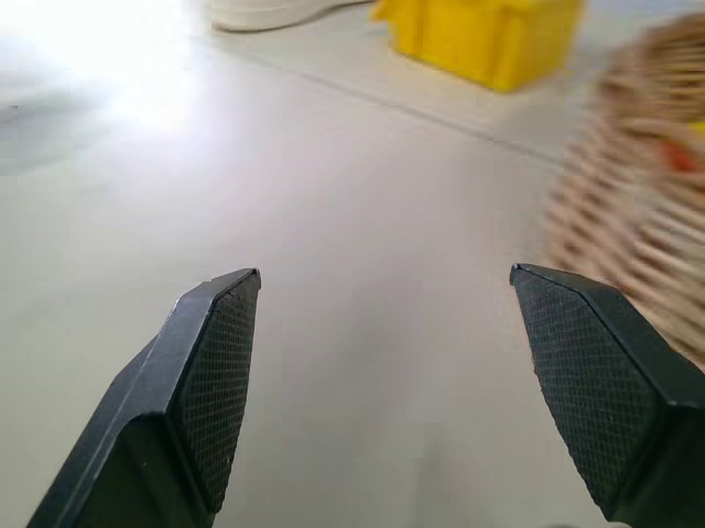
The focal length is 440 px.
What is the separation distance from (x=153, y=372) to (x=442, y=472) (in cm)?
11.0

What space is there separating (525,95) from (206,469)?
386 millimetres

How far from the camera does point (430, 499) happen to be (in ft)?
0.441

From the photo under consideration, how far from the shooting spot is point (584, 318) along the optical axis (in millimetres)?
74

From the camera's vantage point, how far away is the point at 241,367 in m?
0.084

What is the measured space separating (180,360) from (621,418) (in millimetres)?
66

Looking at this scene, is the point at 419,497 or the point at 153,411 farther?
the point at 419,497

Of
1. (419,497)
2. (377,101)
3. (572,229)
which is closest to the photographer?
(419,497)

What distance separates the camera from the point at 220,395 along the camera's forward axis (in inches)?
2.86

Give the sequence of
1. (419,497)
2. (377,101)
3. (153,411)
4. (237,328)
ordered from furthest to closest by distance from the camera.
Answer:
(377,101) > (419,497) > (237,328) > (153,411)

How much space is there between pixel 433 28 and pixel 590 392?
1.242ft

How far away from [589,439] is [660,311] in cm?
11.5

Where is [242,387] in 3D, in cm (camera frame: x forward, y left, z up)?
(8.5, 2.0, -2.4)

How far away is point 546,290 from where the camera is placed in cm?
8.8

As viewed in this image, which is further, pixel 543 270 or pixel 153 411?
pixel 543 270

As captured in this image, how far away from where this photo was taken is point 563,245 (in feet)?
0.690

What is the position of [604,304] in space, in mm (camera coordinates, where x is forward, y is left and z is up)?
(73, -43, -7)

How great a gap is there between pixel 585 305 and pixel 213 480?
0.221 ft

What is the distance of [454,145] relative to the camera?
305 millimetres

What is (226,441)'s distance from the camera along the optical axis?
74mm

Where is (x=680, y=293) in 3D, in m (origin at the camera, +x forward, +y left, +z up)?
(0.153, -0.119, -0.011)

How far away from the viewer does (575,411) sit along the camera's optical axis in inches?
2.99

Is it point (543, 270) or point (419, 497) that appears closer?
point (543, 270)
